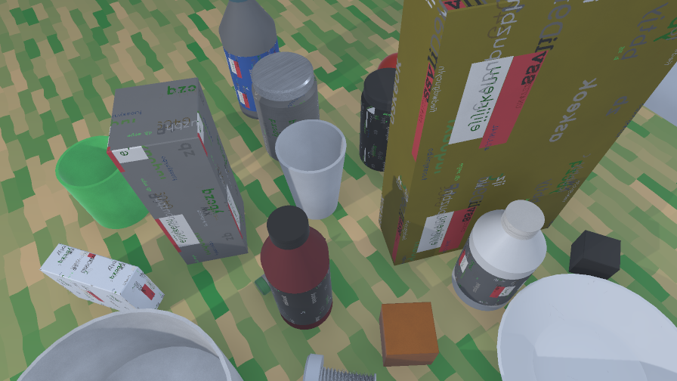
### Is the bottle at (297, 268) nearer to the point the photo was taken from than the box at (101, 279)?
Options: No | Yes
Yes

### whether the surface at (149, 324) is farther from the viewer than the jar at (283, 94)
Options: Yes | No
No

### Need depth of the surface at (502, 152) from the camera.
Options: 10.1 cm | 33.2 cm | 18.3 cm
33.2 cm

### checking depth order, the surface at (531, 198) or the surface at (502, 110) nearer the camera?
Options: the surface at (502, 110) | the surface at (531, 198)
the surface at (502, 110)

